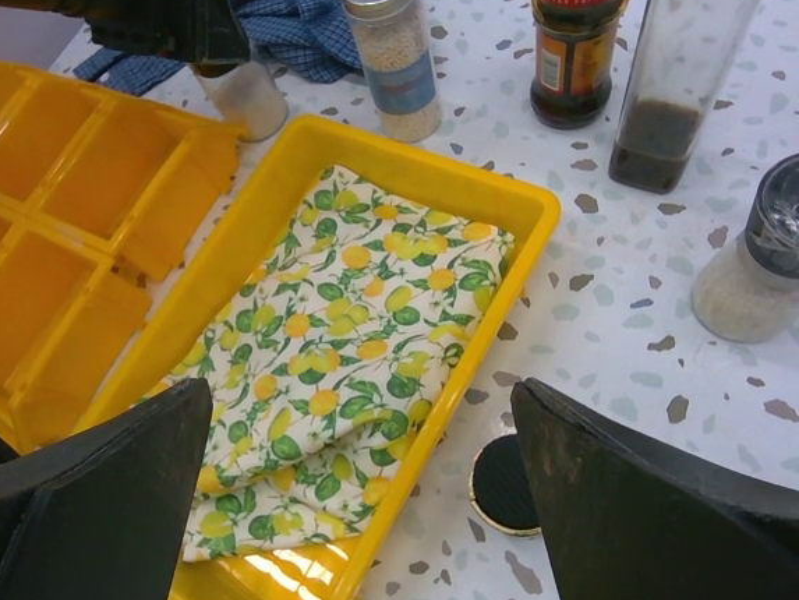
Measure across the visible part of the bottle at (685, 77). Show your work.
Real size: about 5.6 cm
Endpoints: (636, 55), (717, 92)
Apparent size = sqrt((717 - 636)^2 + (92 - 55)^2) = 89 px
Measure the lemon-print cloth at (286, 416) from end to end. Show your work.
Real size: about 32.4 cm
Endpoints: (209, 557), (406, 201)
Apparent size = sqrt((406 - 209)^2 + (557 - 201)^2) = 407 px
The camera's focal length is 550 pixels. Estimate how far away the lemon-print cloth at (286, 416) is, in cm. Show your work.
Depth = focal length * real size / apparent size = 550 * 32.4 / 407 = 43.8 cm
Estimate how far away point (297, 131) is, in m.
0.475
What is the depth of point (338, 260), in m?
0.456
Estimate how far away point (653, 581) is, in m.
0.074
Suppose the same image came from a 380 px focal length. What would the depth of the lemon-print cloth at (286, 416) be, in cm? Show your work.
Depth = focal length * real size / apparent size = 380 * 32.4 / 407 = 30.3 cm
